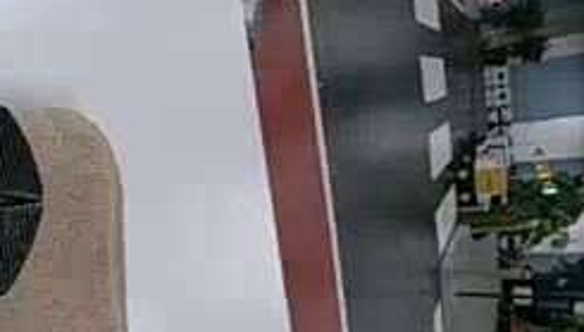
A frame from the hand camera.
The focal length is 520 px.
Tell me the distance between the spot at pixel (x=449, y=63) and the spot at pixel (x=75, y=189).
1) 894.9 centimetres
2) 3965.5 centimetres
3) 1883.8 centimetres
1
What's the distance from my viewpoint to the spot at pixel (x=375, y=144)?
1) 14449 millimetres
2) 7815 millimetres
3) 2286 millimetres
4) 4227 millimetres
4
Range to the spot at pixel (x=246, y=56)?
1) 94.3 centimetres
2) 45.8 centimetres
2
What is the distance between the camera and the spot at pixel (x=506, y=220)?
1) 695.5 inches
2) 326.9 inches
2
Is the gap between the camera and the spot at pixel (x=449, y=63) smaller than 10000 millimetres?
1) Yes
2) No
1
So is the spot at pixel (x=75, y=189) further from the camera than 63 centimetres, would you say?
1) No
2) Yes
1
